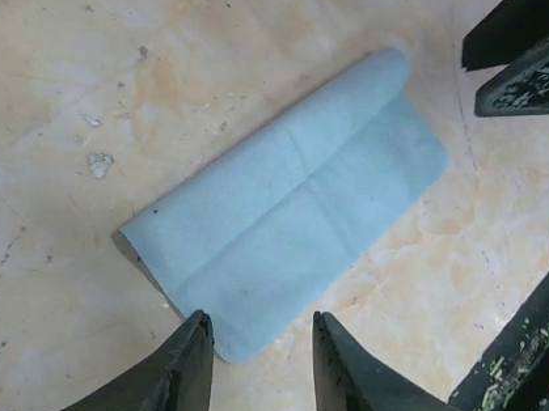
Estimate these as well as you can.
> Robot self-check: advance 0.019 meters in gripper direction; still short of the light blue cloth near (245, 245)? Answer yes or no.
yes
